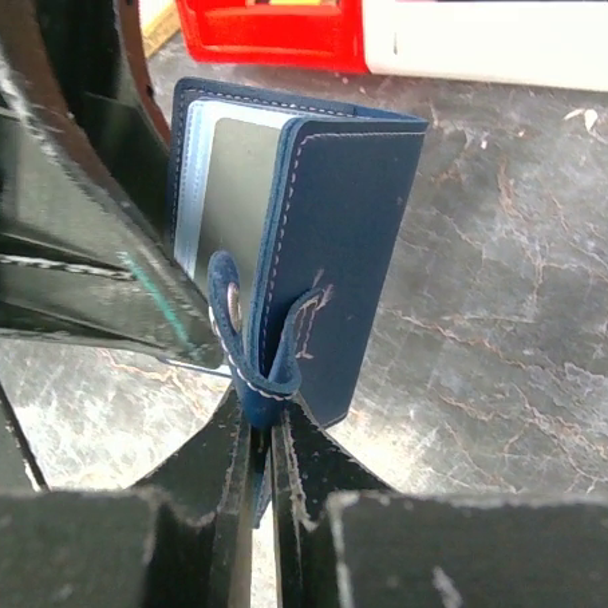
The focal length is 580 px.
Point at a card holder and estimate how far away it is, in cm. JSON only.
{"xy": [289, 214], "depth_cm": 12.0}
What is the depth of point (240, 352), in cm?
11.5
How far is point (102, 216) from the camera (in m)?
0.152
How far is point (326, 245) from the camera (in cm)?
13.6
